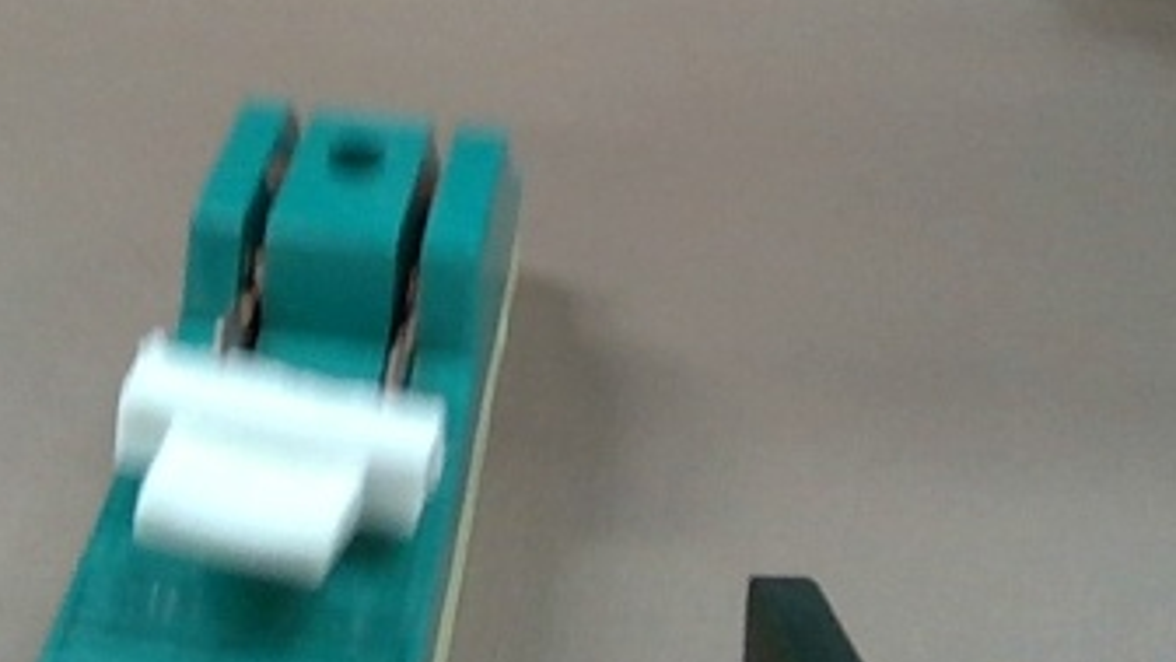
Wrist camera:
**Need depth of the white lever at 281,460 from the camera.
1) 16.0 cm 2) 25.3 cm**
1) 16.0 cm

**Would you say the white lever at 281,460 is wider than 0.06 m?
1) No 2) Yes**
1) No

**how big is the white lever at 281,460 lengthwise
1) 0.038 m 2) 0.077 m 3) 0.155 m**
1) 0.038 m

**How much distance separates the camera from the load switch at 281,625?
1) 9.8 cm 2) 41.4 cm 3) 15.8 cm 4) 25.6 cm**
3) 15.8 cm

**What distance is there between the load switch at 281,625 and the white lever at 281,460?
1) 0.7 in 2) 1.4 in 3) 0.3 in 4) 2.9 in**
1) 0.7 in

